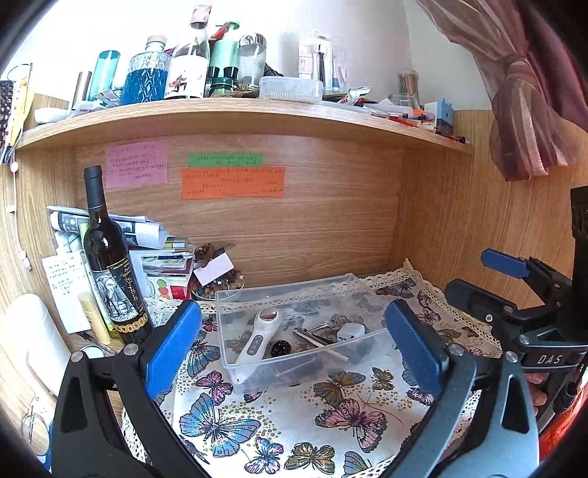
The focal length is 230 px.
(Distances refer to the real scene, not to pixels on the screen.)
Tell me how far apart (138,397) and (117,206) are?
45.5 cm

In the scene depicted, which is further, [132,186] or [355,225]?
[355,225]

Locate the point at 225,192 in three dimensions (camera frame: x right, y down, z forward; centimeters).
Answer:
(-13.5, -8.9, 42.1)

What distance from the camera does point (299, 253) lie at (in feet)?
1.69

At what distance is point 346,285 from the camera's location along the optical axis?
1.418 ft

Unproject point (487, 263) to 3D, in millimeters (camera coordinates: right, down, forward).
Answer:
(196, 26, 166)

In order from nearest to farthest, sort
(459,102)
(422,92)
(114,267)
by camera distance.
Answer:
1. (114,267)
2. (459,102)
3. (422,92)

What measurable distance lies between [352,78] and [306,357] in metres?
0.56

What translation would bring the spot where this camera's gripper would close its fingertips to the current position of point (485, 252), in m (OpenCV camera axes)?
(0.195, -0.020, 0.038)

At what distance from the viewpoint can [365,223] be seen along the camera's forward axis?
0.54 metres

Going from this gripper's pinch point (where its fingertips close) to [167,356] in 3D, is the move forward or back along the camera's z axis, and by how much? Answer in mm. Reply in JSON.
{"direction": "back", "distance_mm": 61}

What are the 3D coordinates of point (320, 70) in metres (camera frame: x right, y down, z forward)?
(0.050, -0.323, 0.348)

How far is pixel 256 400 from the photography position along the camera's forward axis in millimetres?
228

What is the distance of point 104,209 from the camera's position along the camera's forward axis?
0.717 ft

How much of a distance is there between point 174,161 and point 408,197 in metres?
0.54

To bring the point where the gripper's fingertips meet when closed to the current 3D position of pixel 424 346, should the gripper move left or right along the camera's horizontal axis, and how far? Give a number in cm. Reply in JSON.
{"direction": "right", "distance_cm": 5.0}

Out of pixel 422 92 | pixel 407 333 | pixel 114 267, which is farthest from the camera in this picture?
pixel 422 92

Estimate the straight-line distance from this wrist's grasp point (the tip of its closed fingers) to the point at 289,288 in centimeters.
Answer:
26.8

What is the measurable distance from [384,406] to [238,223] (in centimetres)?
41.4

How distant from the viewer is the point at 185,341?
0.286 ft

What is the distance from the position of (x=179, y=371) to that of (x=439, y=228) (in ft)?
1.82

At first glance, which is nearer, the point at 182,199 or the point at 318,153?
the point at 182,199

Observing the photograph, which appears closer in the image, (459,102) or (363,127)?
(363,127)

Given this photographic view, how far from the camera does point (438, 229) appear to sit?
42.7cm

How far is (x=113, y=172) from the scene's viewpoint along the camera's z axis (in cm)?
32.8

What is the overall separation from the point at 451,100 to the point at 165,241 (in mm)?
699

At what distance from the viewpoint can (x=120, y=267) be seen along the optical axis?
9.13 inches
